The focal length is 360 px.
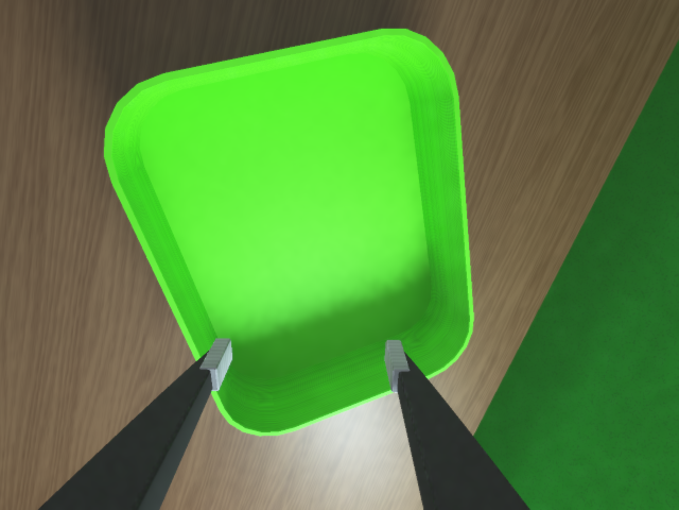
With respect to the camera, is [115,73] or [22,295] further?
[22,295]

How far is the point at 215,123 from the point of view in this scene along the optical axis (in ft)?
0.934

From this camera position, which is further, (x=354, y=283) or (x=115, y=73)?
(x=354, y=283)

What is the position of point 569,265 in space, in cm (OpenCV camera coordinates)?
(40.9, 1.8, 64.1)

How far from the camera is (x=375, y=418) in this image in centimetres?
44.8

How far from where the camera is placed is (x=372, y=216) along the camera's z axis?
34.9 cm

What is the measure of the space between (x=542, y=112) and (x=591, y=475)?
53.3 centimetres

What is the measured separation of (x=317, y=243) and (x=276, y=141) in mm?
99

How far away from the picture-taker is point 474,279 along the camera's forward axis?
0.414 m

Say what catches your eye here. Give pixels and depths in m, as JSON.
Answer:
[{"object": "bin", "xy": [303, 217], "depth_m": 0.330}]

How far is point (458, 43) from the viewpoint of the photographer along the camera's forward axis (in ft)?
1.039

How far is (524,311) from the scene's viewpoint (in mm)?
454

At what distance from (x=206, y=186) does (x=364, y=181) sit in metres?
0.139

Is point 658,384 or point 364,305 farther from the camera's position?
point 658,384

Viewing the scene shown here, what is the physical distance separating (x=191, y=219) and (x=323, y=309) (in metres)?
0.153

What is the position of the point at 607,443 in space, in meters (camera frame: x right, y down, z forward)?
(0.393, 0.276, 0.528)

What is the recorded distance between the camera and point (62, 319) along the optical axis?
30.7cm

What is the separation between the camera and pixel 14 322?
298mm
